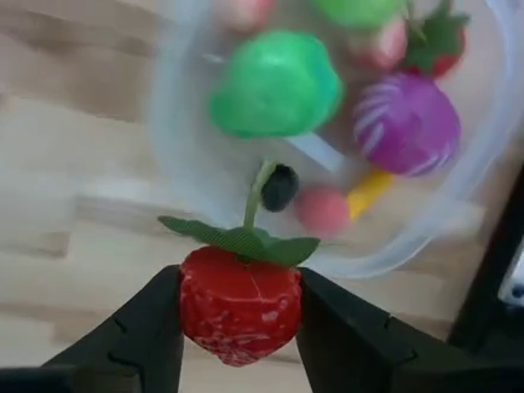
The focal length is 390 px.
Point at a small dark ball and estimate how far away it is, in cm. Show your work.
Pixel: (280, 188)
Edge pixels: (266, 209), (293, 169)
Size in the image = sqrt((293 - 266)^2 + (209 - 169)^2) = 48 px
True size ≈ 2.8 cm
Depth = focal length * true size / size in the image = 390 * 2.8 / 48 = 22.8 cm
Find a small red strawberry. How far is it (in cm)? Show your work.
Pixel: (436, 35)
Edge pixels: (408, 31), (466, 44)
Size in the image = sqrt((466 - 408)^2 + (44 - 31)^2) = 59 px
True size ≈ 2.9 cm
Depth = focal length * true size / size in the image = 390 * 2.9 / 59 = 19.2 cm
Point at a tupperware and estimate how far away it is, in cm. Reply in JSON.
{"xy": [209, 161], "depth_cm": 23.5}
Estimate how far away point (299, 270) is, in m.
0.102
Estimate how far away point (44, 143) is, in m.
0.219
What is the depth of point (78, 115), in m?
0.218
